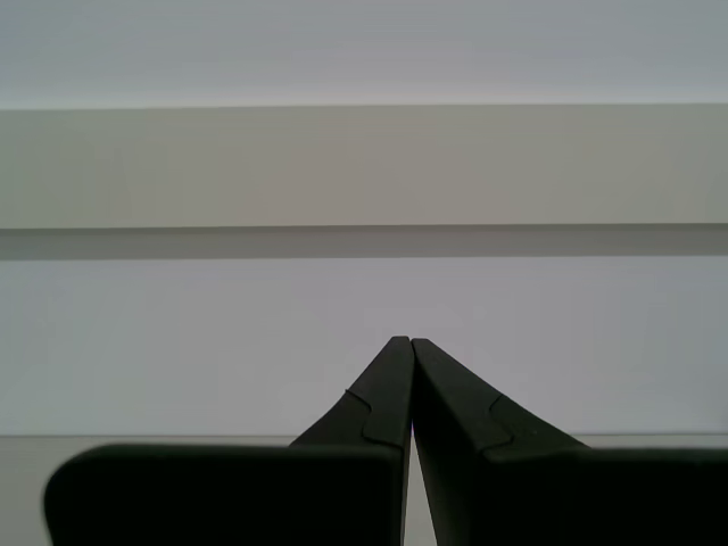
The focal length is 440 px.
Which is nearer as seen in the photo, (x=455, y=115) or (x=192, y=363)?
(x=455, y=115)

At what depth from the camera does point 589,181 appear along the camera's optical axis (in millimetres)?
416

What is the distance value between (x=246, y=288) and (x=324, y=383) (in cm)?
14.5

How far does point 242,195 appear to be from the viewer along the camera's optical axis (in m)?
0.419

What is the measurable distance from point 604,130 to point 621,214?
0.274ft

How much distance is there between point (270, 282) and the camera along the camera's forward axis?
0.485 metres

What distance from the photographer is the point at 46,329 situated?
500 mm

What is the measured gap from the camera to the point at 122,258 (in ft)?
1.559

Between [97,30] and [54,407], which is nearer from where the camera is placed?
[97,30]

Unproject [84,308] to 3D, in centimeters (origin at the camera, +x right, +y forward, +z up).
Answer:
(-32.4, 49.2, -3.8)

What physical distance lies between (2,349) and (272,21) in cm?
47.8

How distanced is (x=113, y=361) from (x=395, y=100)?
43.1 cm

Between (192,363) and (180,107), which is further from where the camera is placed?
(192,363)

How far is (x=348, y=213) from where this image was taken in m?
0.424

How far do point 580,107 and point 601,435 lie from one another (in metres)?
0.393

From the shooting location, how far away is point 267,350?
50.9 cm

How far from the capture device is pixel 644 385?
1.719 ft

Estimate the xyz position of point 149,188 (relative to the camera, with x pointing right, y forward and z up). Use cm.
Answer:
(-21.1, 41.6, 8.3)

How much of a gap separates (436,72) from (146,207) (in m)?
0.304

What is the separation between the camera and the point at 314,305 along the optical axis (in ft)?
1.616

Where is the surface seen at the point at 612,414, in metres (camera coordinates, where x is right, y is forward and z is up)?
(0.296, 0.536, -0.171)
